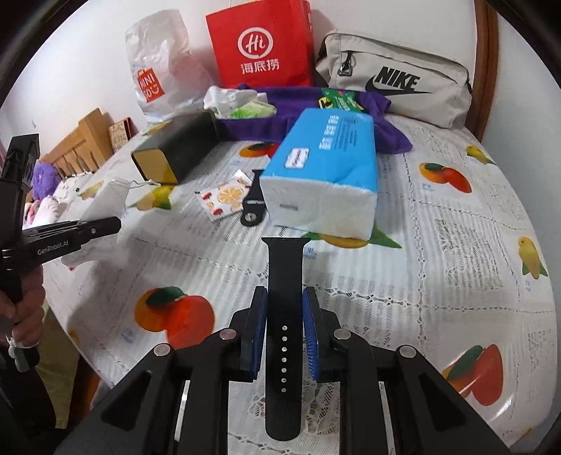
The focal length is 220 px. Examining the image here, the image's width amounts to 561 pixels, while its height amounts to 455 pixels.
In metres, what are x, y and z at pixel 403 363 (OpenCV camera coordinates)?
(0.042, 0.044, 0.058)

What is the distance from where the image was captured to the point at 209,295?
0.159 m

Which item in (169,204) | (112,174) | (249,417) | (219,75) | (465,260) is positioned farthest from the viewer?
(219,75)

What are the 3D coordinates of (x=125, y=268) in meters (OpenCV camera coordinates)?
(-0.169, 0.033, 0.182)

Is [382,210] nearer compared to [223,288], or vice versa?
[223,288]

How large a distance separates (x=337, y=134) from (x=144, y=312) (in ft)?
0.767

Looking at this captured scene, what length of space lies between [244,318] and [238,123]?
0.293m

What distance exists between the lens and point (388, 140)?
24.3 centimetres

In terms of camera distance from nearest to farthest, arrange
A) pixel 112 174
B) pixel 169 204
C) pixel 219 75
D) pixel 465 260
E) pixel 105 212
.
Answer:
pixel 465 260
pixel 105 212
pixel 169 204
pixel 112 174
pixel 219 75

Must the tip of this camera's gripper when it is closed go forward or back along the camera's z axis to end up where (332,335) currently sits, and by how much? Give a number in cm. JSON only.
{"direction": "back", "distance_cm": 4.9}

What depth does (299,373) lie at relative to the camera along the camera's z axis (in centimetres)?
10.2

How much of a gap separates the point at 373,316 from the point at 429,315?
46 millimetres

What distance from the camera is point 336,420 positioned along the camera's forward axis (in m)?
0.094

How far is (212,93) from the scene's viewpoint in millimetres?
323

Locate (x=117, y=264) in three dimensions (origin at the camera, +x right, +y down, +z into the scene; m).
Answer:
(-0.186, 0.030, 0.186)

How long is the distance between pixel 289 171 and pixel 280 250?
5.8 cm

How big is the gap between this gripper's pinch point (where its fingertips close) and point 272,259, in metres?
0.026

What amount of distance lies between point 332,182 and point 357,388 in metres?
0.124

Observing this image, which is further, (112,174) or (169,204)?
(112,174)

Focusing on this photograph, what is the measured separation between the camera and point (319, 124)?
0.195m

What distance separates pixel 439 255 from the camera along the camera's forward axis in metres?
0.155

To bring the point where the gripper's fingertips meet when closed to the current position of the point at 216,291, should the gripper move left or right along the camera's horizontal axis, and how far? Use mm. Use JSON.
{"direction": "left", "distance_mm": 55}

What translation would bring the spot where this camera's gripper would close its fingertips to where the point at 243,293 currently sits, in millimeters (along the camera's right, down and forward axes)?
(-32, 5, 29)

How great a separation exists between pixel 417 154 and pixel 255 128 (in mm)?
241

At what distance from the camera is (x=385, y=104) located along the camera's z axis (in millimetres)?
322

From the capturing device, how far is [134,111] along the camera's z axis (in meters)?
0.625

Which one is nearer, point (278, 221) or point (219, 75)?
point (278, 221)
